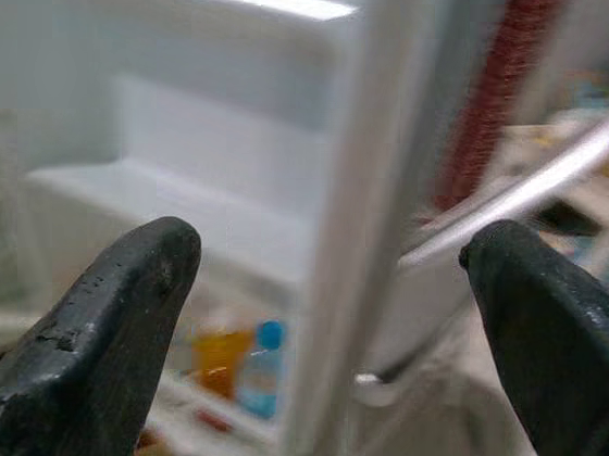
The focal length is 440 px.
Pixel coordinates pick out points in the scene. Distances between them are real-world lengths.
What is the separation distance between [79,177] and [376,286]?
0.323 meters

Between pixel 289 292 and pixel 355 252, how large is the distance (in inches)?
3.14

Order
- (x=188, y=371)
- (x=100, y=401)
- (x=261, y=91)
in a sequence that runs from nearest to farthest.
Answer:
(x=100, y=401), (x=261, y=91), (x=188, y=371)

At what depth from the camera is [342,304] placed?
16.67 inches

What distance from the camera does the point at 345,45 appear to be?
9.46 inches

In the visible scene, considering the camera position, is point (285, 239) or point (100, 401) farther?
point (285, 239)

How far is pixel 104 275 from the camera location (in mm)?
69

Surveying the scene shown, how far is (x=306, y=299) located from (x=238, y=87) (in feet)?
0.583

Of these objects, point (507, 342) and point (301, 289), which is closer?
point (507, 342)

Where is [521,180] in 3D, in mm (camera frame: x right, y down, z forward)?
(178, -39, 358)

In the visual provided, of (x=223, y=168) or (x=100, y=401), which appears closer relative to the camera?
(x=100, y=401)

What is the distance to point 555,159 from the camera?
35.9 centimetres

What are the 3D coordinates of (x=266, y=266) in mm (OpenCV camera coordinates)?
(-31, 32, 352)

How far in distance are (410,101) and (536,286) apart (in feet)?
0.819

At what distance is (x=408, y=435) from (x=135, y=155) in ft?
2.735

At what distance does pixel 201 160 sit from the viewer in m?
0.402

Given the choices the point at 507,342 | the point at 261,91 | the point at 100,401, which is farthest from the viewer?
the point at 261,91

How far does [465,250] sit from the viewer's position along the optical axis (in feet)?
0.343

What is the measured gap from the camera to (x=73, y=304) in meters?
0.062

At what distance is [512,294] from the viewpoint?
83 millimetres

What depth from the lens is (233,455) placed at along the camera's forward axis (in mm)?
522

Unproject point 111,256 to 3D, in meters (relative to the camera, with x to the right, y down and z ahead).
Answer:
(-0.034, 0.005, 0.074)

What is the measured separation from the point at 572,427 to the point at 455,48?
0.273 metres
